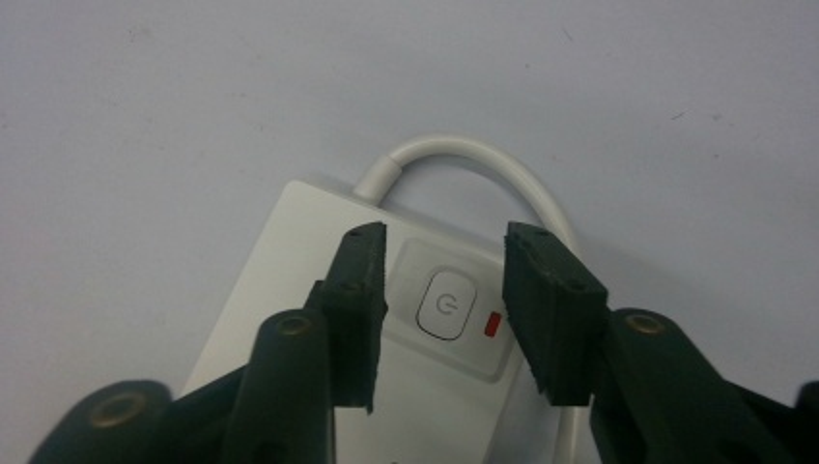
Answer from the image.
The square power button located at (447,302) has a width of 0.5 inches.
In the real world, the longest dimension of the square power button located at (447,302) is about 0.7 inches.
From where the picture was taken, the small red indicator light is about 4.5 inches away.
